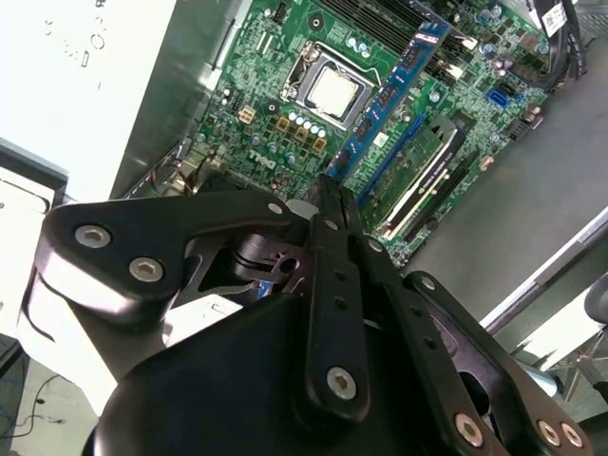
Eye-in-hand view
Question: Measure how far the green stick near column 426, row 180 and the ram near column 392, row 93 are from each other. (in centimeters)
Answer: 11.7 cm

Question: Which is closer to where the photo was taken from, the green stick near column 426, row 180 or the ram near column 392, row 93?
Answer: the ram

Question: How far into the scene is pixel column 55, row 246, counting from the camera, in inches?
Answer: 2.7 in

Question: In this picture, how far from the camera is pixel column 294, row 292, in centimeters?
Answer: 10.2 cm

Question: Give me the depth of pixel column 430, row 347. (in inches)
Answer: 3.5 in

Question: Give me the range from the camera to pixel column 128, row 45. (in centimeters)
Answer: 17.3 cm

